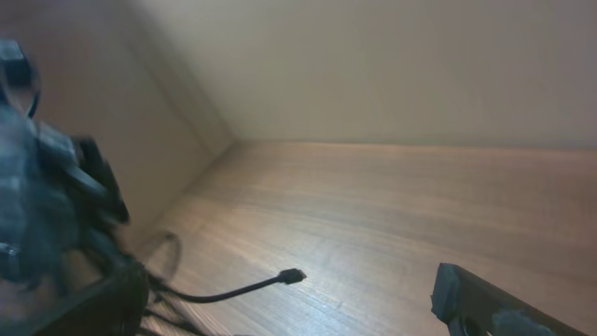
From the lens, pixel (519, 24) is about 42.2 centimetres away.
The estimated depth of pixel (562, 206) from the camera is 42.1 centimetres.
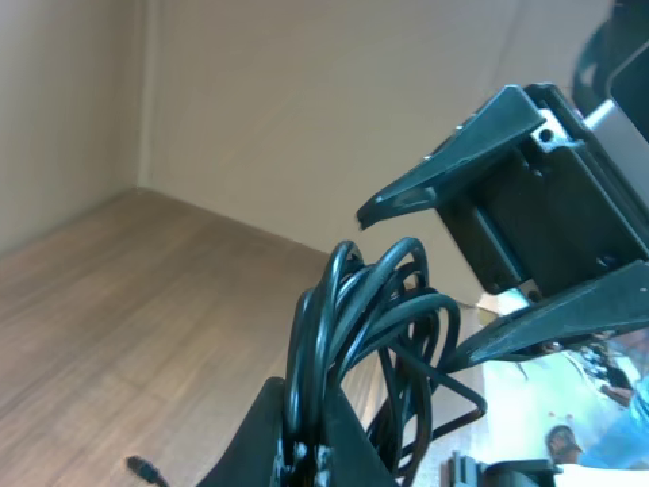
From the lens, pixel (290, 73) is about 82.9 centimetres away.
The estimated depth of pixel (592, 237) from the camera is 17.0 centimetres.
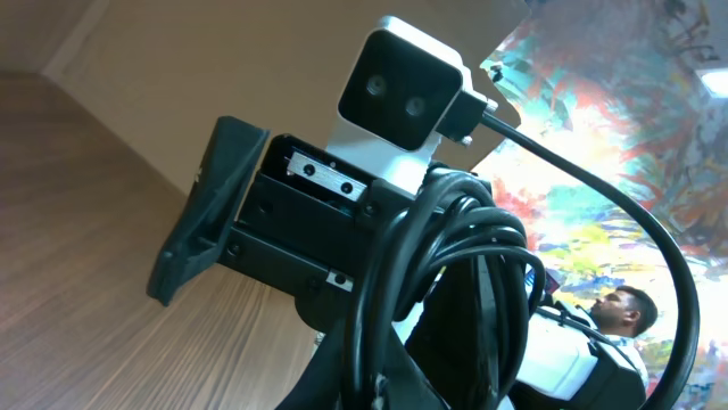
From the lens, pixel (691, 78) is about 226.8 centimetres away.
The estimated depth of pixel (661, 163) from the camera is 245.1 centimetres.
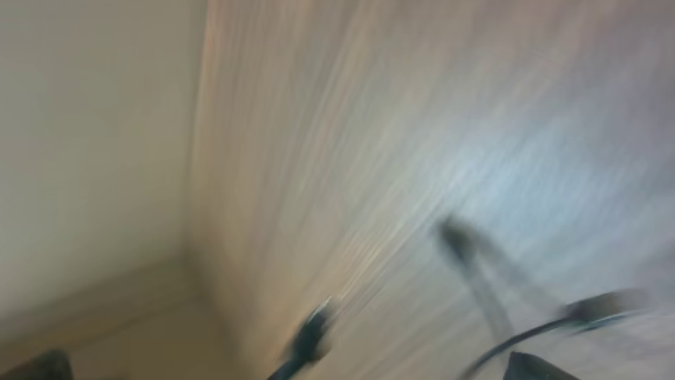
From the lens, pixel (56, 176) is about 64.4 centimetres away.
The estimated depth of pixel (625, 64) from the camera is 23.6 centimetres.
